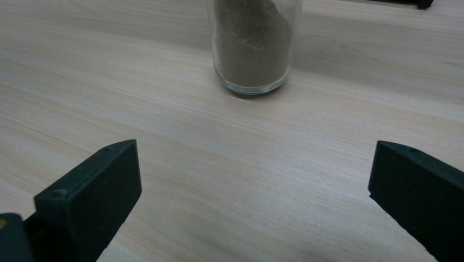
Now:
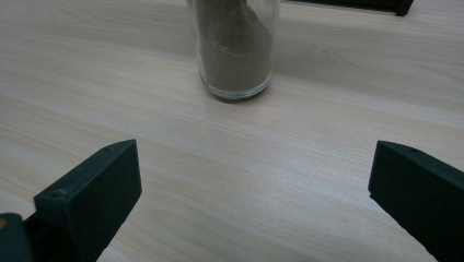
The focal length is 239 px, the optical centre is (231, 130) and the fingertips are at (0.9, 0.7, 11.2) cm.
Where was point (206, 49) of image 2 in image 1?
[224, 41]
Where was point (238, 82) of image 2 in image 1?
[255, 77]
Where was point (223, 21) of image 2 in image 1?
[242, 12]
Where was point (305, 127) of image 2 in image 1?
[325, 125]
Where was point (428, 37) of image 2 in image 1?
[453, 32]
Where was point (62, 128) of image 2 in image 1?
[73, 122]
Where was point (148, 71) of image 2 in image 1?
[160, 64]
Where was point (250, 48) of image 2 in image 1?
[269, 41]
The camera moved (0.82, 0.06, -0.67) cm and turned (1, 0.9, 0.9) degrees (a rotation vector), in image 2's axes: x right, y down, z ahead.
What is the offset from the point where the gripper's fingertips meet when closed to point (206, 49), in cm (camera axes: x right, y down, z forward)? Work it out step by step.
Same point in image 1: (224, 41)
Lens distortion: small
Corrected for the turn = (224, 41) rotated by (-1, -0.9, -0.9) degrees = (219, 46)
Shift in x = 219 − 206 = 13 px
Pixels from centre = 219 − 231 = -12 px
Depth = (focal length × move right − pixels from centre × move ahead) / shift = (239 × 0.82 − (-12) × (-0.67)) / 13 = (195.98 − 8.04) / 13 = 187.94 / 13 = 14.5 cm
Right of the camera = (x − centre x) × depth / focal length = (206 − 231) × 14.5 / 239 = -1.5 cm
Down from the camera = (y − centre y) × depth / focal length = (49 − 130) × 14.5 / 239 = -4.9 cm
From the fingertips = (right, down, depth) − fingertips = (-1.5, -4.9, 14.5) − (0.9, 0.7, 11.2) = (-2.4, -5.6, 3.3) cm
Between the fingers? no
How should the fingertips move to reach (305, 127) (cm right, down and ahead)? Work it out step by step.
Same point in image 1: (325, 125)
Lens distortion: small
Corrected for the turn = (325, 125) rotated by (-1, -0.9, -0.9) degrees = (321, 128)
Shift in x = 321 − 305 = 16 px
Pixels from centre = 321 − 231 = 90 px
Depth = (focal length × move right − pixels from centre × move ahead) / shift = (239 × 0.82 − 90 × (-0.67)) / 16 = (195.98 − (-60.3)) / 16 = 256.28 / 16 = 16.0 cm
Right of the camera = (x − centre x) × depth / focal length = (305 − 231) × 16.0 / 239 = 5.0 cm
Down from the camera = (y − centre y) × depth / focal length = (127 − 130) × 16.0 / 239 = -0.2 cm
From the fingertips = (right, down, depth) − fingertips = (5.0, -0.2, 16.0) − (0.9, 0.7, 11.2) = (4.1, -0.9, 4.8) cm
Between the fingers? no
